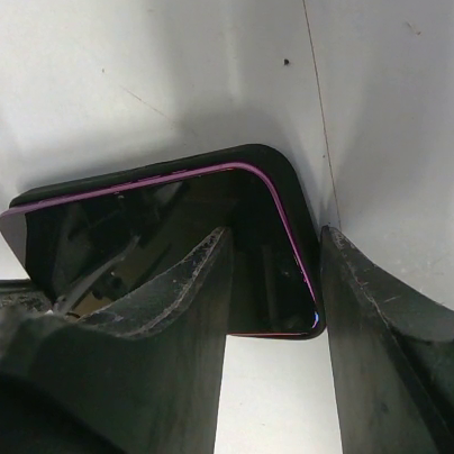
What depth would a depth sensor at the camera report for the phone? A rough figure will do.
The camera's distance to the phone comes out to 19 centimetres.
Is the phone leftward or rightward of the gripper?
The phone lies to the gripper's left.
